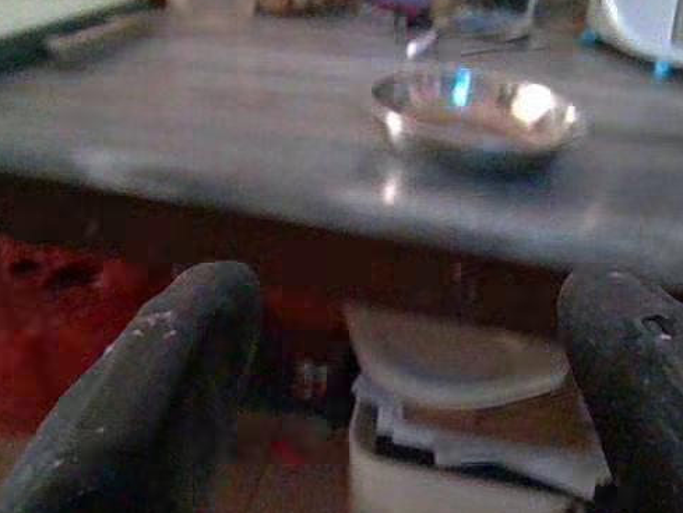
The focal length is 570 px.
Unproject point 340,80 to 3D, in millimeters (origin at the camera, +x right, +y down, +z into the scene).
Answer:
(-1, -156, 509)

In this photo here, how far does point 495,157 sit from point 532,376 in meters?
0.52

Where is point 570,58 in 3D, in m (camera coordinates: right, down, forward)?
(0.272, -0.235, 0.661)

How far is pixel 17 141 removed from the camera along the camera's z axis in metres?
0.36

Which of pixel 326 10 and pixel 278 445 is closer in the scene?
pixel 326 10

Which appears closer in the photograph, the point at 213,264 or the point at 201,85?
the point at 213,264

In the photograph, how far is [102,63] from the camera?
49.1 centimetres

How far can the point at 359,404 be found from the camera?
80.1cm

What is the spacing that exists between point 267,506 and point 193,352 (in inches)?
35.31

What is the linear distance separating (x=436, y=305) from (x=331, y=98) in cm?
21.2

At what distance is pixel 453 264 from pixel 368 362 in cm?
49.9

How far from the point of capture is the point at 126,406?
0.206ft

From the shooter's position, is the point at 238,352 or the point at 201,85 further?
the point at 201,85

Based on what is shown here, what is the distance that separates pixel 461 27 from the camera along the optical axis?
69.9 cm

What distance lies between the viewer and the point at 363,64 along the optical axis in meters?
0.56

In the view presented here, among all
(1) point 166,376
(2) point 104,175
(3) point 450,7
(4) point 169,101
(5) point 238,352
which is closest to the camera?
(1) point 166,376

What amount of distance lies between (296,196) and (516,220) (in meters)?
0.12

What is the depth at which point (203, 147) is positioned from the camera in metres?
0.37

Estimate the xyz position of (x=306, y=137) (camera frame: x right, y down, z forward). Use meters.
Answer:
(-0.024, -0.081, 0.394)

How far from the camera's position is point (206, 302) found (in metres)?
0.08

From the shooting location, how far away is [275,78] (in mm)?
500

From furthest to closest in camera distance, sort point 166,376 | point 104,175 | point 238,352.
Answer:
point 104,175, point 238,352, point 166,376

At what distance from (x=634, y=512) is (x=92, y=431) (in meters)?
0.07
